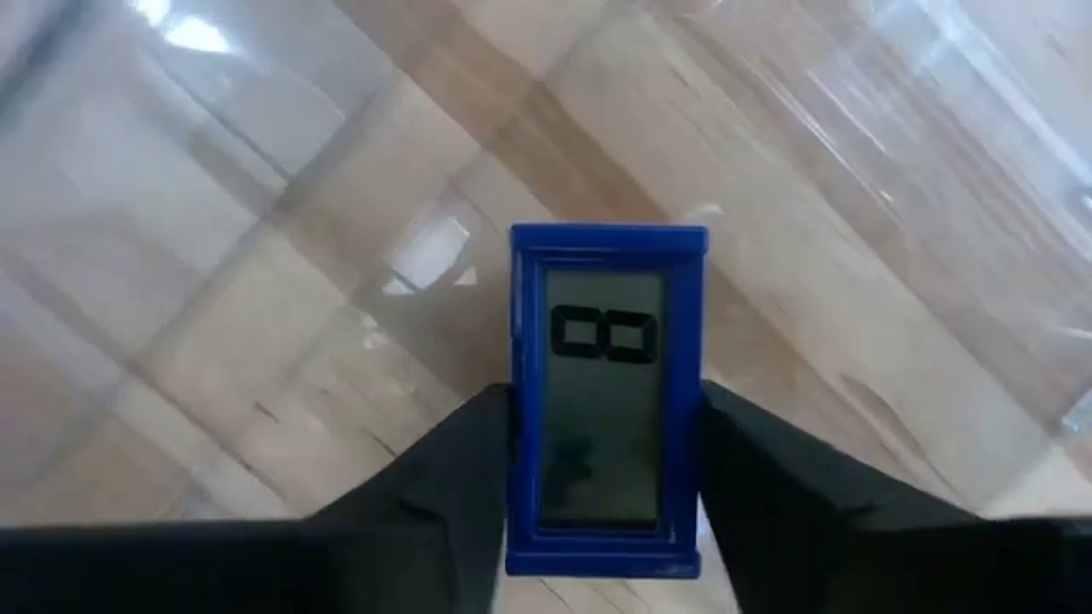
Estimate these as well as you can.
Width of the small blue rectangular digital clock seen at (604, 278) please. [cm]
3.2 centimeters wide.
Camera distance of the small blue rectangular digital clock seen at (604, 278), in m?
0.098 meters, roughly.
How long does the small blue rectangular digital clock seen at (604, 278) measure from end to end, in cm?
It's about 6.0 centimeters long.
